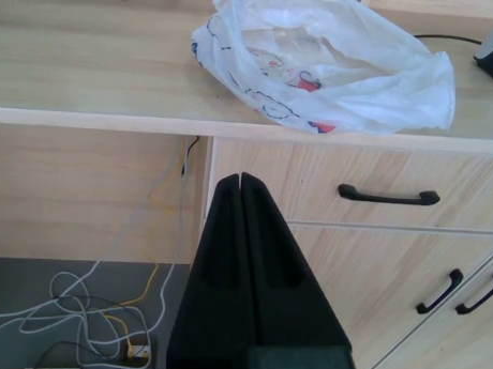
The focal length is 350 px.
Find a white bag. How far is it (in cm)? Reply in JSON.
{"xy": [314, 59], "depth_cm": 49.2}
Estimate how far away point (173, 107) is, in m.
0.374
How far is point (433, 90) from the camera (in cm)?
31.3
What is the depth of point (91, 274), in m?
1.213
